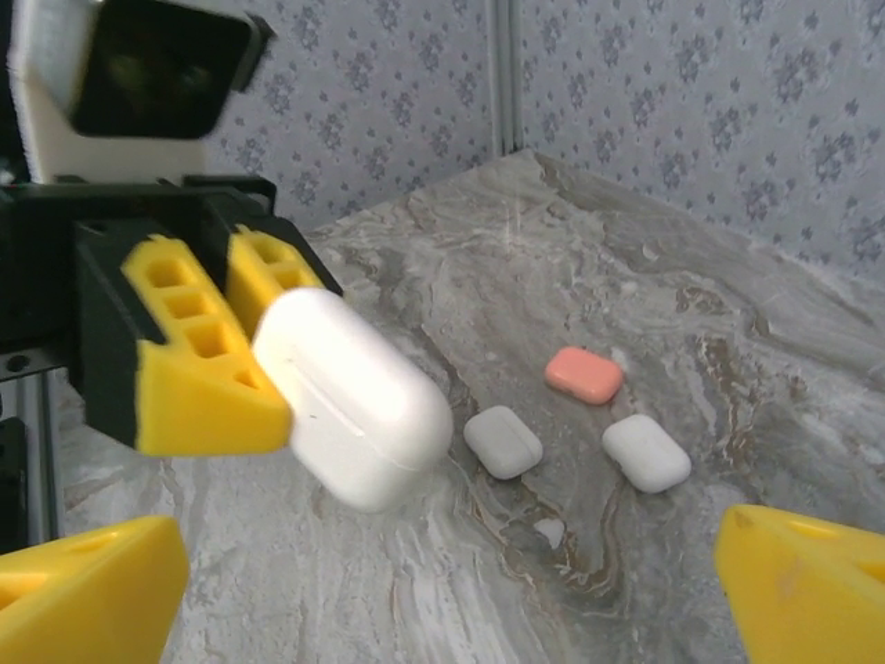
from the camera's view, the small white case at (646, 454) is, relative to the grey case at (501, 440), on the right.
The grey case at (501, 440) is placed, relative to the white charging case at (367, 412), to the right in this shot.
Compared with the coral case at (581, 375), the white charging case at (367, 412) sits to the left in the photo.
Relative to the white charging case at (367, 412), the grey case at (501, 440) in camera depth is farther.
